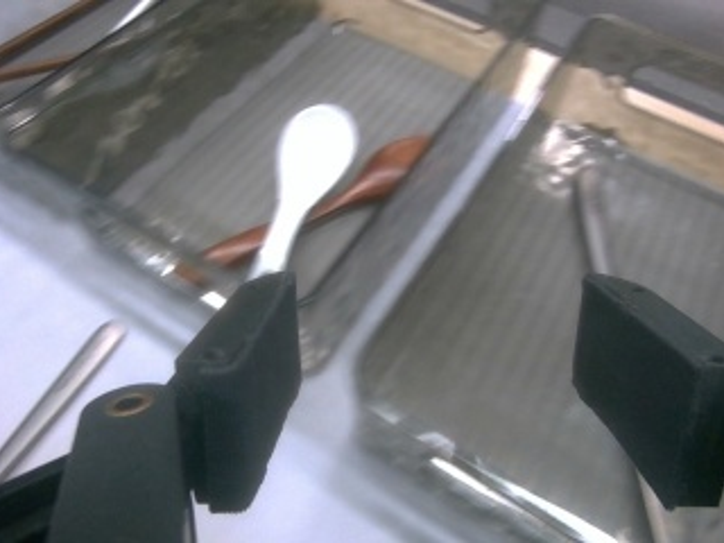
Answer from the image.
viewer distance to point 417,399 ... 23.4 cm
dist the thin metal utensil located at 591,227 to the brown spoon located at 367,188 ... 13.5 cm
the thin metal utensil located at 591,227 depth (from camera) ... 28.5 cm
